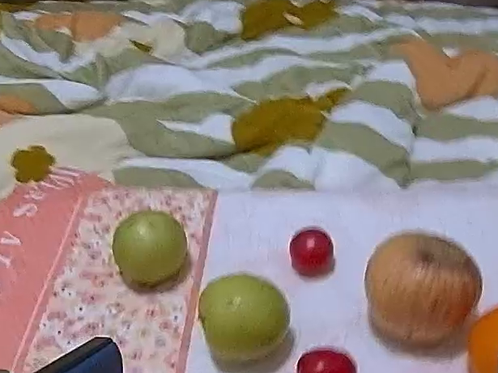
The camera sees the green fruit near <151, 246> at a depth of 396 mm.
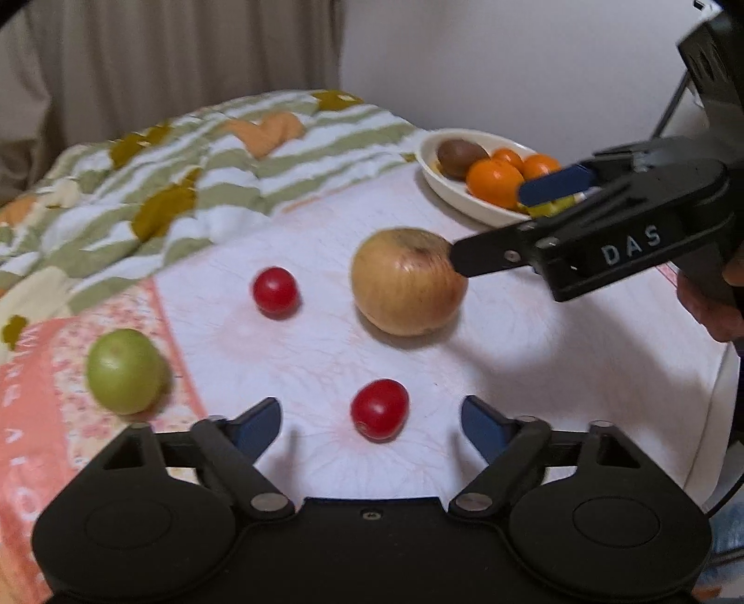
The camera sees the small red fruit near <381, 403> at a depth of 175 mm.
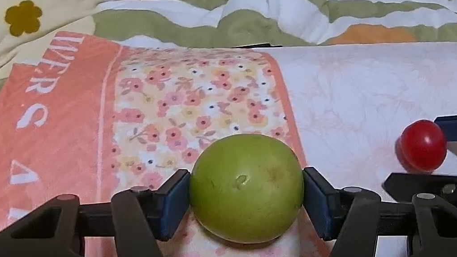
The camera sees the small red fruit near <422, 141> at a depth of 182 mm.
